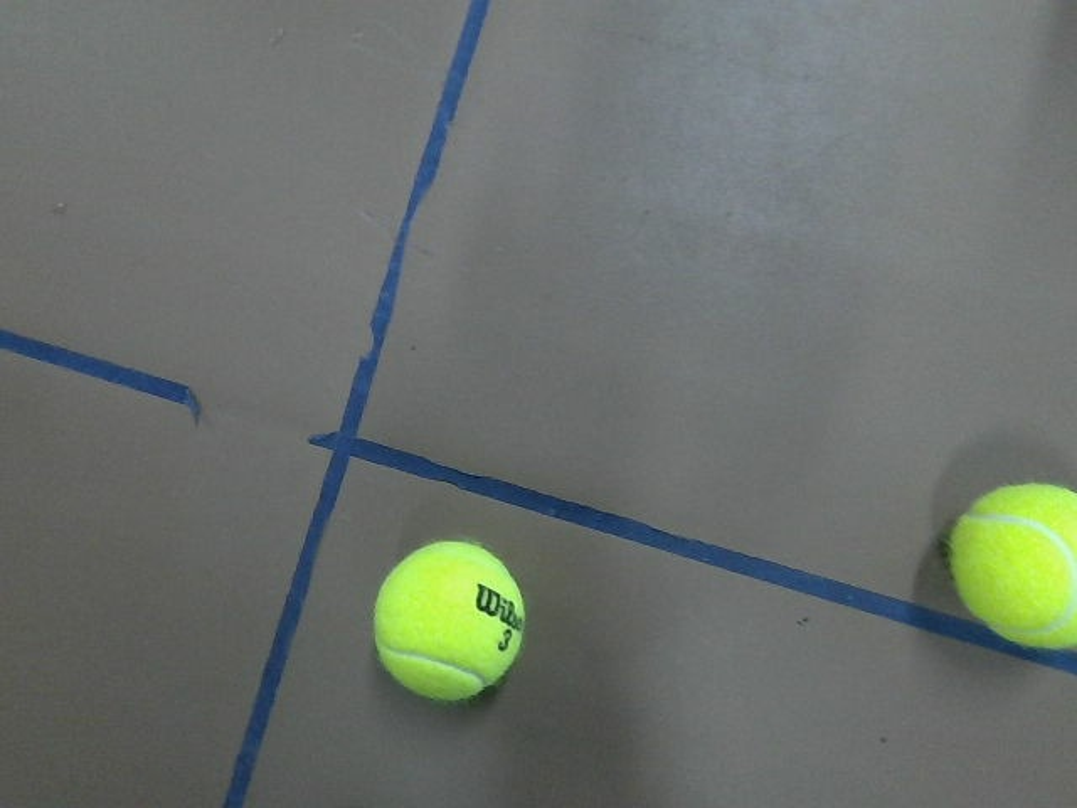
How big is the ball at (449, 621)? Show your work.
Real size ≈ 6.9 cm
Edges: (449, 541), (449, 701)
Size in the image = 701 - 541 = 160 px
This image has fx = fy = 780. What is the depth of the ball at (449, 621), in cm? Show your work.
Depth = focal length · real size / size in the image = 780 · 6.9 / 160 = 33.6 cm
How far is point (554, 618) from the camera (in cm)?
38.7
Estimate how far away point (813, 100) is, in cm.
39.1
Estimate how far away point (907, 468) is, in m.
0.375
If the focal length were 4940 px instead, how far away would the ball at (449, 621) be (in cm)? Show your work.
Depth = focal length · real size / size in the image = 4940 · 6.9 / 160 = 213.0 cm
